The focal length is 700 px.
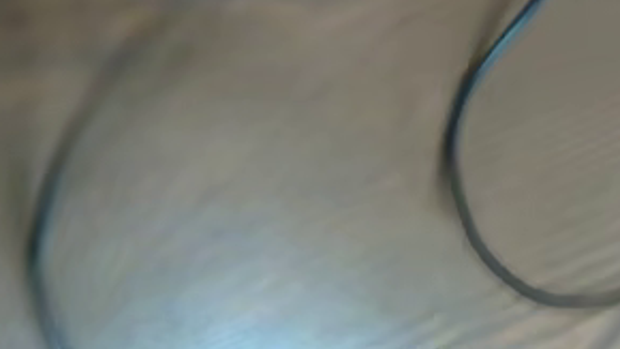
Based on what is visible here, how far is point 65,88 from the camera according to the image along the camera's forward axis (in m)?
0.267

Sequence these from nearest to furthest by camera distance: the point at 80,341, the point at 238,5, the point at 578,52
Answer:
the point at 80,341 < the point at 238,5 < the point at 578,52

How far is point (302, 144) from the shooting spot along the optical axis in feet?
0.942

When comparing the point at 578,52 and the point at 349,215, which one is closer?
the point at 349,215

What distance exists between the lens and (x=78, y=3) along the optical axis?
0.885 ft

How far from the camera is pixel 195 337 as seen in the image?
27.3 centimetres

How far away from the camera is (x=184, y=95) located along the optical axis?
10.92 inches

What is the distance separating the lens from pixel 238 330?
277 millimetres

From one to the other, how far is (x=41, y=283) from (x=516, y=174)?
7.81 inches

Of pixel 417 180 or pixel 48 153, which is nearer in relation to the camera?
pixel 48 153

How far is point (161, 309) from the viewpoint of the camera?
271mm

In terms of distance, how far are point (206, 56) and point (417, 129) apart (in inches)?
3.69

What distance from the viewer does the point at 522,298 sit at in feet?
1.010

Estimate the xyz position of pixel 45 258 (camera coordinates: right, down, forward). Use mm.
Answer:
(-92, 29, 262)

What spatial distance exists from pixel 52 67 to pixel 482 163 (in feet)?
0.585

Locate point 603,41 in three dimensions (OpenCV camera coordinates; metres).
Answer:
(0.146, -0.066, 0.327)

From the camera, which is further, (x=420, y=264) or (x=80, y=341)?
(x=420, y=264)

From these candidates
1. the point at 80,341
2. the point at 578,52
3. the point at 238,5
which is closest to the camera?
the point at 80,341

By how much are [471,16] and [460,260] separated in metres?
0.111

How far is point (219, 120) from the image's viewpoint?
28.0 cm

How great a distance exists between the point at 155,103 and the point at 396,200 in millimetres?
105

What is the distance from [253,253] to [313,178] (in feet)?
0.125

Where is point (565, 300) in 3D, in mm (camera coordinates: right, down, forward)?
(119, 59, 313)
